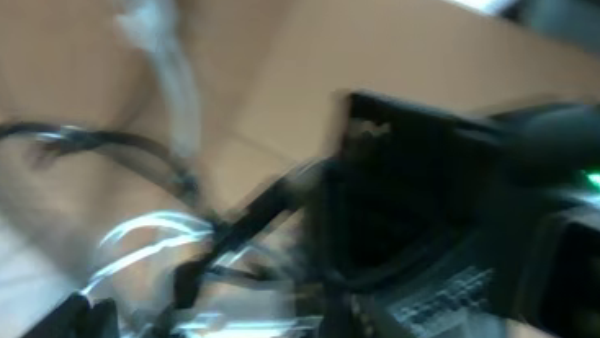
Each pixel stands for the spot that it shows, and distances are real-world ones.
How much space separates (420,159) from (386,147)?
14 mm

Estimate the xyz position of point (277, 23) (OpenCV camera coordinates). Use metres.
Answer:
(-0.047, -0.287, 1.039)

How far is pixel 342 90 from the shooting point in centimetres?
106.8

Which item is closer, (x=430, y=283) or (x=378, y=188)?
(x=430, y=283)

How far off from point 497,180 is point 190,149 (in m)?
0.682

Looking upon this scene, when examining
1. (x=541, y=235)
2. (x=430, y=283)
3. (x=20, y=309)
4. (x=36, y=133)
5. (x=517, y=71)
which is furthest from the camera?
(x=517, y=71)

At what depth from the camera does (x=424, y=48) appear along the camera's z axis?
1.065 m

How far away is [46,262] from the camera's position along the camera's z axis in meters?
0.469

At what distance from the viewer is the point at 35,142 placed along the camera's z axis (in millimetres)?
355

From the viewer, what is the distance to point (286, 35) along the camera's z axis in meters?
1.067

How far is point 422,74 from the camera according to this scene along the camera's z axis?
106.5 cm

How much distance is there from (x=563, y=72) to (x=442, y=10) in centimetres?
24.9

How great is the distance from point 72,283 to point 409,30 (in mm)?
788

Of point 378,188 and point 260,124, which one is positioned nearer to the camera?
point 378,188

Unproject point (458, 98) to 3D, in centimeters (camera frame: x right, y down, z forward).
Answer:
(29.9, -13.7, 106.6)

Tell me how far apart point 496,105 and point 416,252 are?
0.962 meters

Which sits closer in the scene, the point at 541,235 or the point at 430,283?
the point at 430,283

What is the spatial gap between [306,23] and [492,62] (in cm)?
36.3

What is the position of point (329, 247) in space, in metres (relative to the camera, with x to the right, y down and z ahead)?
(0.008, 0.024, 0.167)

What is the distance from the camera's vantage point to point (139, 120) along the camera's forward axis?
0.543 m

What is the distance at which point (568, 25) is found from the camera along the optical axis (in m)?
1.115

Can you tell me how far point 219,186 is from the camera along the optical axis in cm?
107.7

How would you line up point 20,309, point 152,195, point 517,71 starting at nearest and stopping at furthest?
1. point 20,309
2. point 152,195
3. point 517,71
